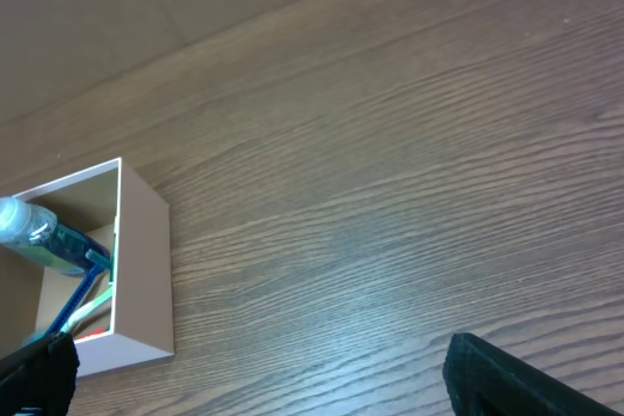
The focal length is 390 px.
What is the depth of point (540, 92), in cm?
40.7
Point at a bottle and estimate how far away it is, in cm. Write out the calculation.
Location: (23, 226)
Endpoints: (11, 248), (41, 207)
Size in the image = √((41 − 11)² + (248 − 207)²) = 51 px
Real size ≈ 5.3 cm
Distance from the camera = focal length × real size / size in the image = 390 × 5.3 / 51 = 40.5 cm
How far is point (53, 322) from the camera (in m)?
0.46
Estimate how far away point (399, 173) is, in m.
0.41
